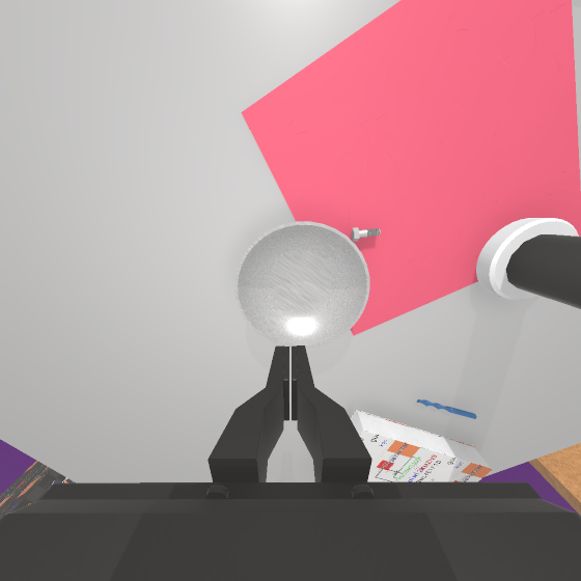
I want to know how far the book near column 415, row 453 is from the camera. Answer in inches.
Depth: 12 in.
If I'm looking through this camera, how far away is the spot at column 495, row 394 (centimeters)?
31 cm or so.
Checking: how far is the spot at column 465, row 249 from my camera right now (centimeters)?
It's roughly 23 cm from the lens.
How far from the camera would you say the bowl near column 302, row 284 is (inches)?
About 10 in.
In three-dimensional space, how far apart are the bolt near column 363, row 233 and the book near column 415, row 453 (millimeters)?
That's roughly 336 mm.
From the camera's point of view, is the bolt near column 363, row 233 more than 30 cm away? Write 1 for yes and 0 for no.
0
